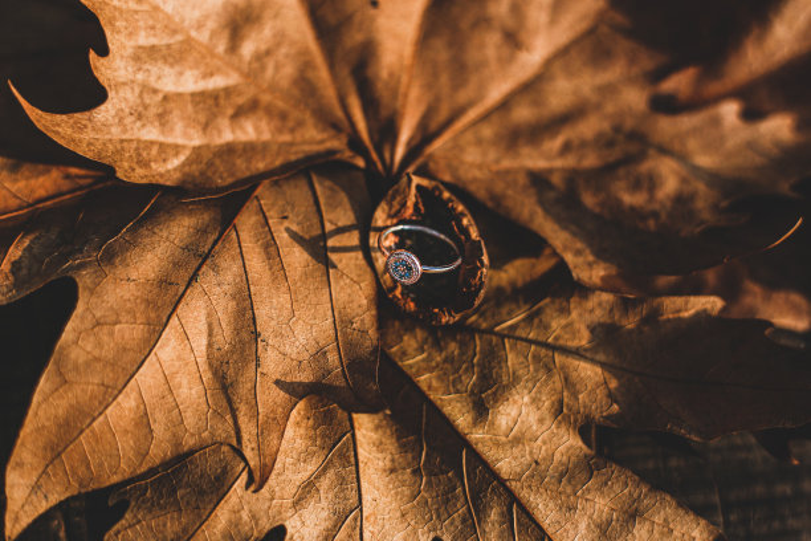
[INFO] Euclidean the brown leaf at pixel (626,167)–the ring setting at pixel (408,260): 55 mm.
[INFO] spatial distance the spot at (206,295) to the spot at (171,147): 34 mm.
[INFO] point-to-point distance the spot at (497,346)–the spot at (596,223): 38 mm.
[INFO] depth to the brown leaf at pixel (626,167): 135 mm.
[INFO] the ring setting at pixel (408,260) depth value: 144 mm.
